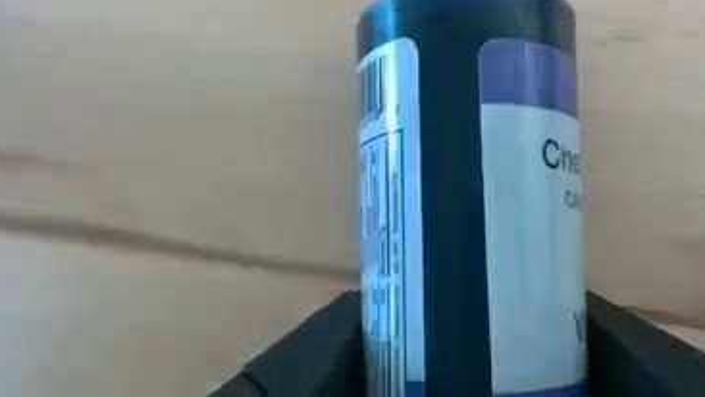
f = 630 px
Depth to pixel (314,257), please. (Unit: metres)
Around 0.120 m.

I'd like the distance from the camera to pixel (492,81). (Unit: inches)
Around 3.0 in.

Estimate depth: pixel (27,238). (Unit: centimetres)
Around 13.4 cm.

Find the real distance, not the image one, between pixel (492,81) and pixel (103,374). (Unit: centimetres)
Around 9.6 cm.

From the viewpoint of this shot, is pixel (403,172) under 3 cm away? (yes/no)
No.

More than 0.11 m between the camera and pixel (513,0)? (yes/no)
No.

